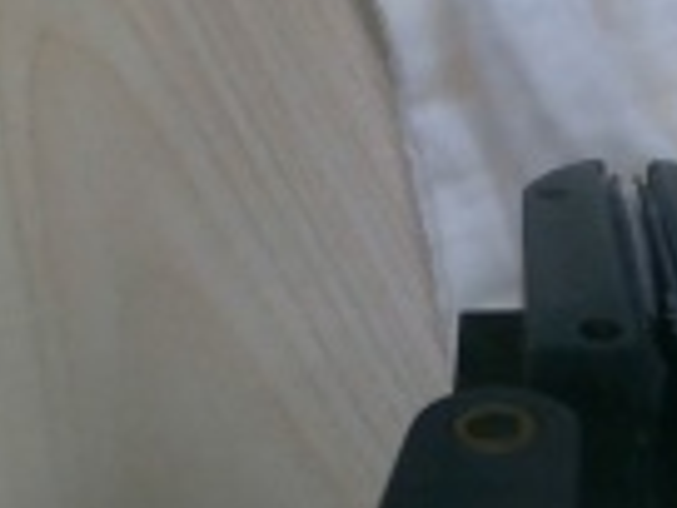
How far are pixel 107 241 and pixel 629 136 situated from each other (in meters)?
0.07

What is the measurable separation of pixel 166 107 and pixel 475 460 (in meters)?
0.09

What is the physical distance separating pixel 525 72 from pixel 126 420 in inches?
2.34

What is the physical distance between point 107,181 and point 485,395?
0.08m

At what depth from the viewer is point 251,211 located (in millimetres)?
135

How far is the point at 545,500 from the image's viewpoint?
0.202 feet

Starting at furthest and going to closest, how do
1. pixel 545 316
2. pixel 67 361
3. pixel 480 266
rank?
1. pixel 67 361
2. pixel 480 266
3. pixel 545 316

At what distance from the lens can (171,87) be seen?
147 mm

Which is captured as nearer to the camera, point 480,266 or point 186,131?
point 480,266

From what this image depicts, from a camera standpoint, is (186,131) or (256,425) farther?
(186,131)

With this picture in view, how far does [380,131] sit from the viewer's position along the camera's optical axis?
0.432 ft

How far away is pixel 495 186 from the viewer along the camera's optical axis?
0.352 feet

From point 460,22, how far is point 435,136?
0.043 ft

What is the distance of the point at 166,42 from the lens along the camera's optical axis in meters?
0.15

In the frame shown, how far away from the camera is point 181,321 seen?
0.13 meters

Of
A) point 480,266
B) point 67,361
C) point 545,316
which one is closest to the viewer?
point 545,316

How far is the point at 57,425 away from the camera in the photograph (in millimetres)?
131

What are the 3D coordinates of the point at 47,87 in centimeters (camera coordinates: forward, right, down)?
(15.4, -3.8, -2.3)

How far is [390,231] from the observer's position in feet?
0.41

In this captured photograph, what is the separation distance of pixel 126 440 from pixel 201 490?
0.01 meters

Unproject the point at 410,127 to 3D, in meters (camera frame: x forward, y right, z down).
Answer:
(0.125, 0.009, -0.015)

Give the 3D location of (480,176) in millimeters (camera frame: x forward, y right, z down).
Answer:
(109, 15, -8)

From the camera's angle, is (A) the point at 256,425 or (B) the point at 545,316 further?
(A) the point at 256,425
